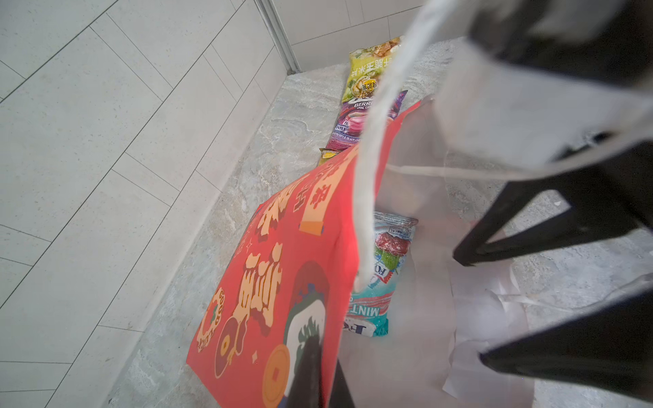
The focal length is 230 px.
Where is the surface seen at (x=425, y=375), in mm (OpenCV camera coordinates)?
(124, 169, 257)

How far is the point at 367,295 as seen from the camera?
0.29 m

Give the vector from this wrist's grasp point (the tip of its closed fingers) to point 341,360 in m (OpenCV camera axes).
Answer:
(0.035, 0.126, 0.203)

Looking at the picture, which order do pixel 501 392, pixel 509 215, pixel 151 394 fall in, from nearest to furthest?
pixel 509 215
pixel 501 392
pixel 151 394

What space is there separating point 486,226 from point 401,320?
0.18 meters

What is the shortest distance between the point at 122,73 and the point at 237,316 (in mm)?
501

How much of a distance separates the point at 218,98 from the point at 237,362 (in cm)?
61.0

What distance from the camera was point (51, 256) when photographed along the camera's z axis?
35.9 cm

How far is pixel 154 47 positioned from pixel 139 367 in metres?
0.58

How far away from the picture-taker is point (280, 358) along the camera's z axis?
0.11 metres

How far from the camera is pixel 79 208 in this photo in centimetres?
38.2

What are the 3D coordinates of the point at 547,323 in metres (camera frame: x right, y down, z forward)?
(0.246, 0.107, 0.241)

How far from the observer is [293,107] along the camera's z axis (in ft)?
2.12

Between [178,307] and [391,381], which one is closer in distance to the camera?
[391,381]

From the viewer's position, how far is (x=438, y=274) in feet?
0.99

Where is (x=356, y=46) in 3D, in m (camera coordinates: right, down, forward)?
(0.117, -0.459, 0.659)

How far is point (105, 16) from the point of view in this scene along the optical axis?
1.283ft

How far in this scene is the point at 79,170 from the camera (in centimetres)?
38.0

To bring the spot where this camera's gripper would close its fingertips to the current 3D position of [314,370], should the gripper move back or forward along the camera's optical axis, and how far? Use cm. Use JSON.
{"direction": "back", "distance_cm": 2.1}

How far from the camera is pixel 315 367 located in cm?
7.4

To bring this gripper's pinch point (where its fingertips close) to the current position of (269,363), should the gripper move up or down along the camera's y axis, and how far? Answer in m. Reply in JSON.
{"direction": "down", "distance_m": 0.018}

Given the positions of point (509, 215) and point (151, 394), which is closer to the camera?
point (509, 215)

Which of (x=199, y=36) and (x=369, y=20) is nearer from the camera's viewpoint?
(x=199, y=36)

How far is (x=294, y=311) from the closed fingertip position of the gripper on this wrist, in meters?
0.02

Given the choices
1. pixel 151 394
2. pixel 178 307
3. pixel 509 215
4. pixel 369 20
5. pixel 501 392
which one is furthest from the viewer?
pixel 369 20

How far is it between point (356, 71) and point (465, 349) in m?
0.53

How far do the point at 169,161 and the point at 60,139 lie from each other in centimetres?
16.2
